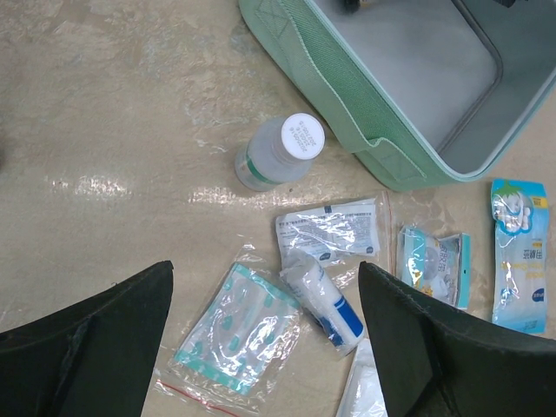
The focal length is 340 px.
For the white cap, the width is 27 millimetres.
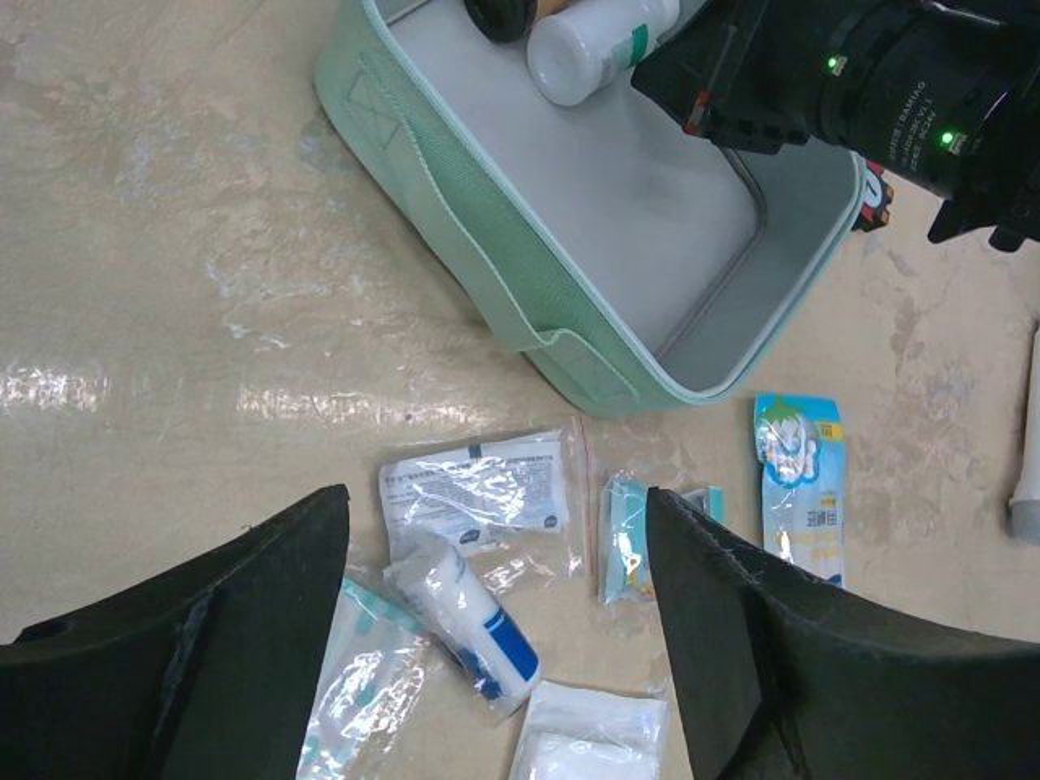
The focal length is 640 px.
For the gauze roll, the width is 30 millimetres.
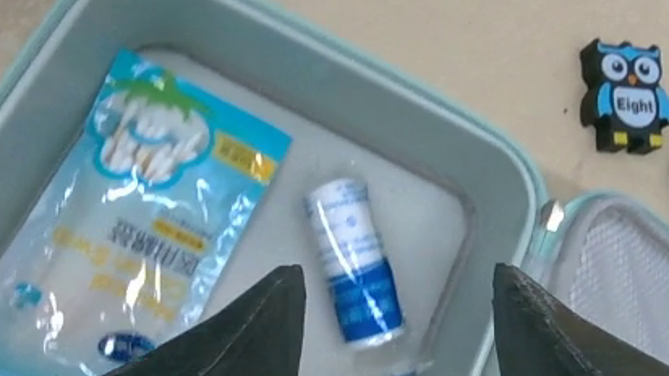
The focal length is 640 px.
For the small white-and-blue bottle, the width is 29 millimetres.
